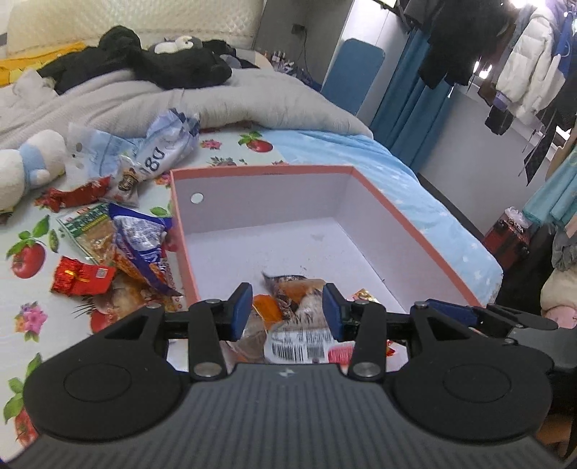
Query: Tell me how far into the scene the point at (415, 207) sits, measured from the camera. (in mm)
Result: Around 660mm
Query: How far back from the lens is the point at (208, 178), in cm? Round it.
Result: Around 35cm
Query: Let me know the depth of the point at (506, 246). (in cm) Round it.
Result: Around 120cm
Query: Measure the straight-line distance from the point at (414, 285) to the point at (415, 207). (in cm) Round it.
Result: Around 36cm
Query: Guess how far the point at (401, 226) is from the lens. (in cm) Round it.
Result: Around 38cm
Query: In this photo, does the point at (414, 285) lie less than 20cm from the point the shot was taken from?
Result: No
